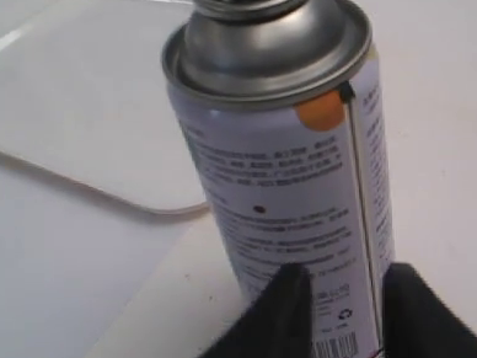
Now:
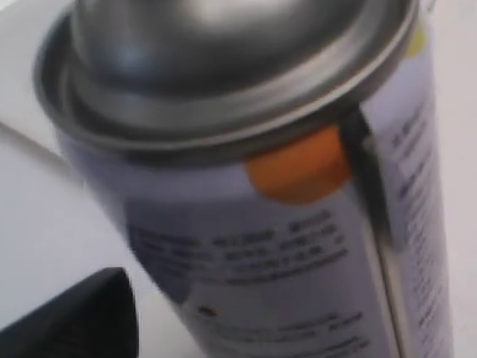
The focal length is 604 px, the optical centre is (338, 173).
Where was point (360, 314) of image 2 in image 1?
[347, 209]
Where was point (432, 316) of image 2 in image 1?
[384, 227]
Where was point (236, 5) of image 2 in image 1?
[284, 32]
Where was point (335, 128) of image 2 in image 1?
[337, 91]
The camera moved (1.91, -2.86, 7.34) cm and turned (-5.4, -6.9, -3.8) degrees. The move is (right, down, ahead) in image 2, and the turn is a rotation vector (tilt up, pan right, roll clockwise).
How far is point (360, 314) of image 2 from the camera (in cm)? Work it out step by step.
Same point in image 1: (347, 209)
Lens distortion: small
With the camera's turn undone = (347, 209) rotated by (5.4, 6.9, 3.8) degrees = (420, 155)
Parallax in y = 155 - 314 = -159 px
Pixels from centre = 155 - 173 = -18 px
Depth = (focal length · move down - pixels from centre · move ahead) / parallax = (604 · (-2.86) - (-18) · 7.34) / (-159) = (-1727.44 - (-132.12)) / (-159) = -1595.32 / (-159) = 10.0 cm
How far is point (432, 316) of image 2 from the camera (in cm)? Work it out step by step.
Same point in image 1: (384, 227)
Lens distortion: small
With the camera's turn undone = (384, 227) rotated by (5.4, 6.9, 3.8) degrees = (456, 176)
Parallax in y = 176 - 316 = -140 px
Pixels from centre = 176 - 173 = 3 px
Depth = (focal length · move down - pixels from centre · move ahead) / parallax = (604 · (-2.86) - 3 · 7.34) / (-140) = (-1727.44 - 22.02) / (-140) = -1749.46 / (-140) = 12.5 cm
